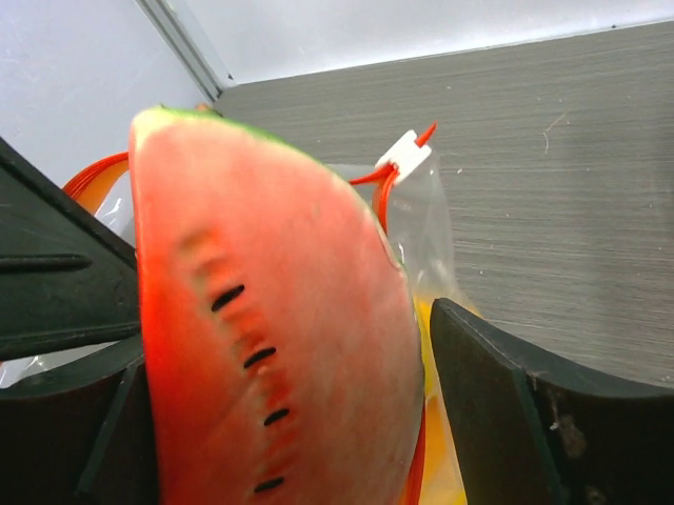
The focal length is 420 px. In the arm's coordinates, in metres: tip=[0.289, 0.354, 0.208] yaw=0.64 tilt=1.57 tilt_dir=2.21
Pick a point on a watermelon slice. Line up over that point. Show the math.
Watermelon slice: at (281, 342)
Going straight down, the gripper lands at: (438, 446)
Error right in the image ≈ 0.008 m (as if seen from straight overhead; perspective puts the point's pixel left of the landing spot)
Error up in the image ≈ -0.037 m (as if seen from straight overhead; perspective puts the point's pixel above the landing spot)
Image right, in the arm's axes = (cos(yaw), sin(yaw)) = (cos(0.64), sin(0.64)) = (0.802, 0.597)
Image up, in the arm's axes = (-sin(yaw), cos(yaw)) = (-0.597, 0.802)
Move = error right × image right + error up × image up = 0.008 × (0.802, 0.597) + (-0.037) × (-0.597, 0.802) = (0.029, -0.025) m
Target = tip + move = (0.289, 0.354) + (0.029, -0.025) = (0.318, 0.329) m
Length of the move = √(0.029² + (-0.025)²) = 0.038 m
Lined up before the move (within 0.02 m)? 0.038 ≥ 0.02, so no
